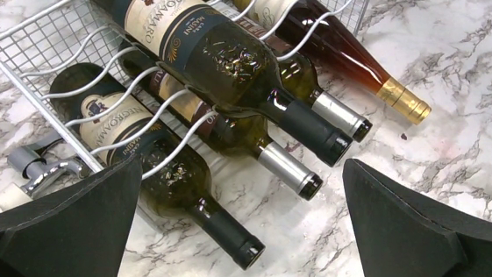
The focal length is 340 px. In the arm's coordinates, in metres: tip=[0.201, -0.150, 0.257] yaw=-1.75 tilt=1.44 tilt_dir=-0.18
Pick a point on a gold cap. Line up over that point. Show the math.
Gold cap: at (395, 95)
Where the gripper would land: (248, 257)
Gap right in the picture ≈ 0.179 m
Gap up in the picture ≈ 0.191 m
Picture right, in the arm's axes = (cos(yaw), sin(yaw)) = (cos(-1.75), sin(-1.75)) = (-0.178, -0.984)
Picture up, in the arm's axes = (-sin(yaw), cos(yaw)) = (0.984, -0.178)
Move = gap right × picture right + gap up × picture up = 0.179 × (-0.178, -0.984) + 0.191 × (0.984, -0.178) = (0.156, -0.210) m
New position = tip + move = (0.201, -0.150) + (0.156, -0.210) = (0.357, -0.360) m
Length of the move = √(0.156² + (-0.210)²) = 0.262 m
Lined up before the move (within 0.02 m)? 0.262 ≥ 0.02, so no
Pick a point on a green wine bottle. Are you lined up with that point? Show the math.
Green wine bottle: at (230, 68)
Where the gripper would land: (248, 257)
Gap right in the picture ≈ -0.014 m
Gap up in the picture ≈ 0.123 m
Picture right, in the arm's axes = (cos(yaw), sin(yaw)) = (cos(-1.75), sin(-1.75)) = (-0.178, -0.984)
Picture up, in the arm's axes = (-sin(yaw), cos(yaw)) = (0.984, -0.178)
Move = gap right × picture right + gap up × picture up = -0.014 × (-0.178, -0.984) + 0.123 × (0.984, -0.178) = (0.124, -0.008) m
New position = tip + move = (0.201, -0.150) + (0.124, -0.008) = (0.325, -0.158) m
Length of the move = √(0.124² + (-0.008)²) = 0.124 m
Lined up (within 0.02 m)? 0.124 ≥ 0.02, so no
